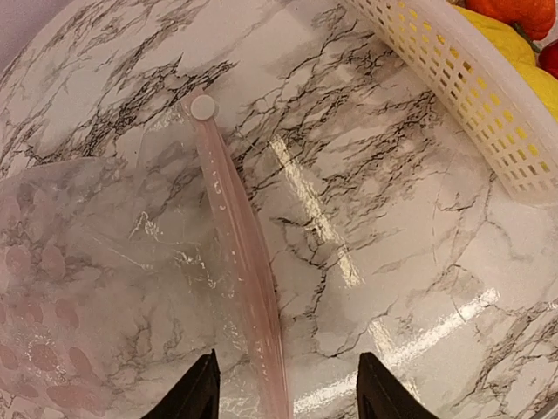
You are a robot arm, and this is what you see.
Measure how far the zipper at [240, 253] and the zip-top bag at [105, 279] are from each other.
12.5 cm
Measure how far point [427, 184] and point [316, 152] are from each other.
8.0 cm
Measure how far point [507, 275] and point [234, 232] are from each other.
19.9 cm
Measure how far point [65, 110] and point [367, 190] are from each other.
31.3 cm
